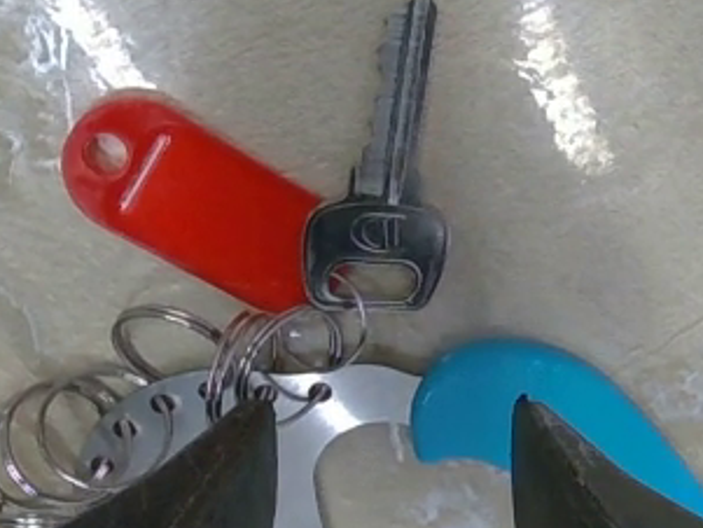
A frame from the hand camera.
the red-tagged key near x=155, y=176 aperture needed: 2 cm
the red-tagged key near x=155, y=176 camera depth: 14 cm
